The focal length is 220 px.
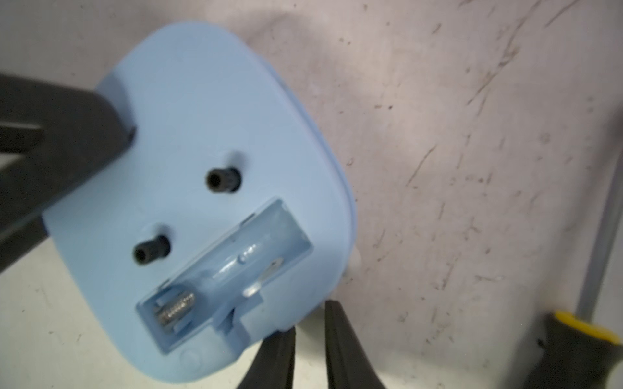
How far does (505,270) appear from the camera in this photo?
8.7 centimetres

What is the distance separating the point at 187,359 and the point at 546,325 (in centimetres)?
12.9

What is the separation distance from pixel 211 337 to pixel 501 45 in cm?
13.9

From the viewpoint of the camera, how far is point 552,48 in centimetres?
8.0

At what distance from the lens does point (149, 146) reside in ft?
0.210

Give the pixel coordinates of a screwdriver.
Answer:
(580, 350)

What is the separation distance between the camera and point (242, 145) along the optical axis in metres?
0.061

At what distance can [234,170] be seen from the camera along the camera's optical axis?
6.1 centimetres

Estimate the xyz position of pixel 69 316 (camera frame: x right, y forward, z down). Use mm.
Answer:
(-131, 121, 65)

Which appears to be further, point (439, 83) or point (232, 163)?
point (439, 83)

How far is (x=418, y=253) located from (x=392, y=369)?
0.050 metres

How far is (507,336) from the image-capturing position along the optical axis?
3.47 inches

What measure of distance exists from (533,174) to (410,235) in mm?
50

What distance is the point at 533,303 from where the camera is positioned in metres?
0.086

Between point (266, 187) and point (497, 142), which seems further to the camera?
point (497, 142)

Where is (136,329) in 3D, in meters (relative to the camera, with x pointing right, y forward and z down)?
(-0.053, 0.068, 0.041)

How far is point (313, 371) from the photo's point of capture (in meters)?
0.101
